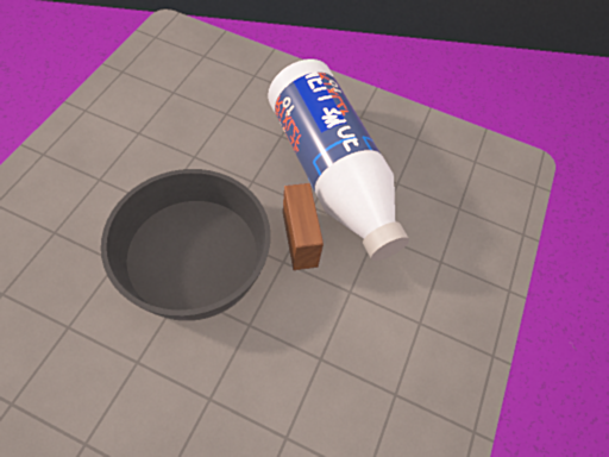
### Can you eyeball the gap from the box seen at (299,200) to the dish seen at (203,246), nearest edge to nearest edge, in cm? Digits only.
1.4

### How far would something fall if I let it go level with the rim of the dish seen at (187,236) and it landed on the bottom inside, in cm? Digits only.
2.9

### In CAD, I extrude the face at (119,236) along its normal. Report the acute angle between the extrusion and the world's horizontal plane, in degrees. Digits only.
13

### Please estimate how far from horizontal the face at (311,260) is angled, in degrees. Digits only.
90

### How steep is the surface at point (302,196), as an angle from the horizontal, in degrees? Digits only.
0

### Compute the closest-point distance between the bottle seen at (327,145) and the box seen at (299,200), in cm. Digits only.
0.5

